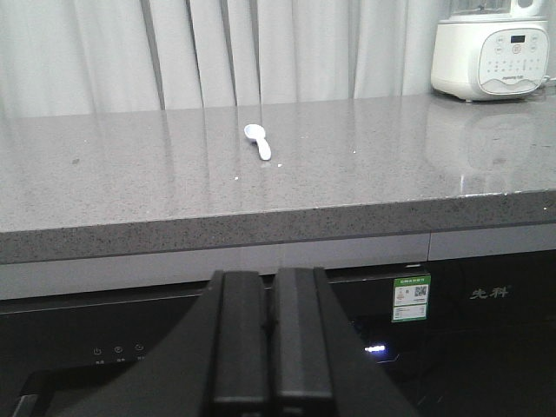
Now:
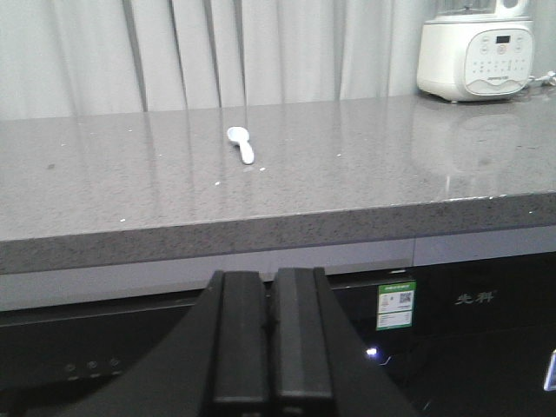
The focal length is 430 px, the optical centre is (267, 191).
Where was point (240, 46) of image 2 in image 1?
[256, 45]
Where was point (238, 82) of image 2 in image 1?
[254, 81]
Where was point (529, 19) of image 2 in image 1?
[544, 19]
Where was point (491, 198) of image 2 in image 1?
[506, 194]
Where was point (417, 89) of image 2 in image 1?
[431, 89]
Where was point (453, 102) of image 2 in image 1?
[467, 101]
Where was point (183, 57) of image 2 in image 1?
[201, 57]
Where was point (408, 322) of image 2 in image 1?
[423, 315]
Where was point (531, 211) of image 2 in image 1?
[545, 207]
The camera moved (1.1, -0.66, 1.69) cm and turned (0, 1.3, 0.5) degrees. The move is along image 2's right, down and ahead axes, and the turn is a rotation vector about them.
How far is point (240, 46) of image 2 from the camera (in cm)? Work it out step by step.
Match in image 1: (256, 45)
Lens distortion: small
With the camera's turn undone = (256, 45) rotated by (0, -1.3, -0.5) degrees = (245, 45)
Parallax in x = 245 - 240 = 5 px, too small to triangulate
Depth by eye ≈ 102.0 cm
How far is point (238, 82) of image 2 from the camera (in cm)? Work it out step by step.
Match in image 1: (254, 81)
Lens distortion: small
With the camera's turn undone = (254, 81) rotated by (0, -1.3, -0.5) degrees = (243, 81)
Parallax in x = 243 - 238 = 5 px, too small to triangulate
Depth by eye ≈ 103.9 cm
